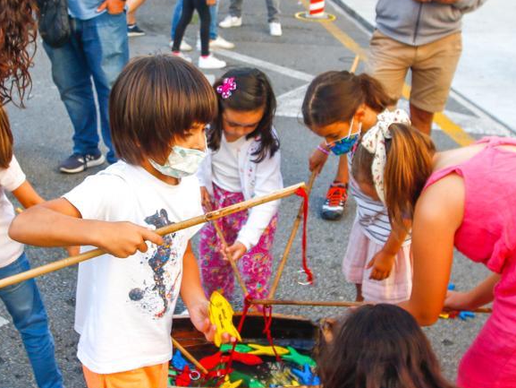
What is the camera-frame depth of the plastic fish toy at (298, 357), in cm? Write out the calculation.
Edges: (282, 354), (315, 365)
Physical span across the line of sight ~ 13.8 cm
Apparent span = sqrt((315 - 282)**2 + (365 - 354)**2) = 35 px
Focal length ~ 820 px
Distance from the camera = focal length * physical span / apparent span = 820 * 13.8 / 35 = 323.3 cm
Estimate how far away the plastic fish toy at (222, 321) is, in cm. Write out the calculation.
Edges: (217, 290), (226, 343)
Physical span across the line of sight ~ 16.6 cm
Apparent span = sqrt((226 - 217)**2 + (343 - 290)**2) = 54 px
Distance from the camera = focal length * physical span / apparent span = 820 * 16.6 / 54 = 252.1 cm
